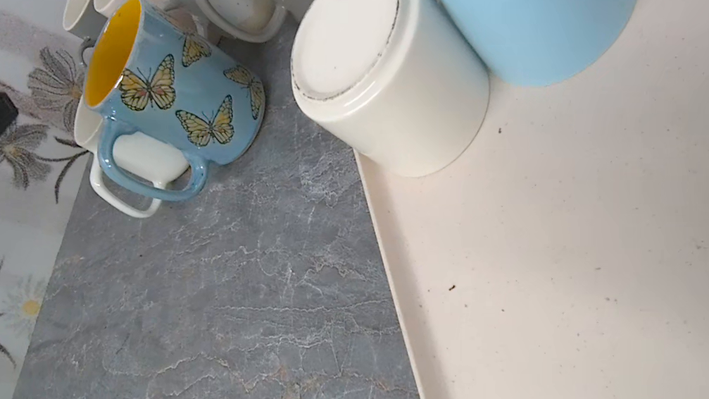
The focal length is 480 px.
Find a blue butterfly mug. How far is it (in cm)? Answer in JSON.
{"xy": [167, 87], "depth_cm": 34.6}
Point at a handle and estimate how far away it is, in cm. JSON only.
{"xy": [233, 30], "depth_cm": 35.5}
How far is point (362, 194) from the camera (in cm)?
31.7
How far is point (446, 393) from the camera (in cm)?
24.1
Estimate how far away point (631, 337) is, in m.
0.20
